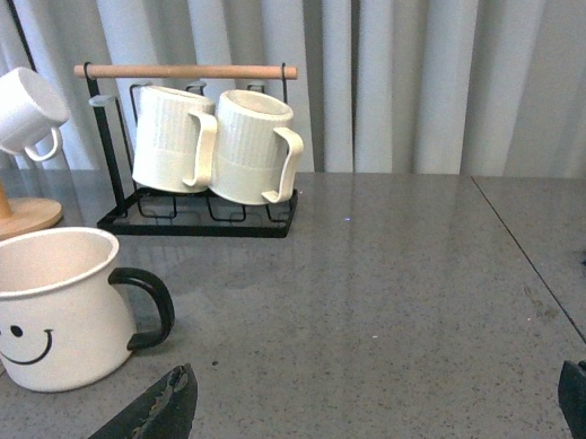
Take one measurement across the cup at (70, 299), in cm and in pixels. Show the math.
Real size ~ 11.7 cm
Edge pixels: (34, 231), (110, 373)
Size in the image = sqrt((110 - 34)**2 + (373 - 231)**2) = 161 px
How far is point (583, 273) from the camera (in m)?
0.456
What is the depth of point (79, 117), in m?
0.722
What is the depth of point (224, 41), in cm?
64.5
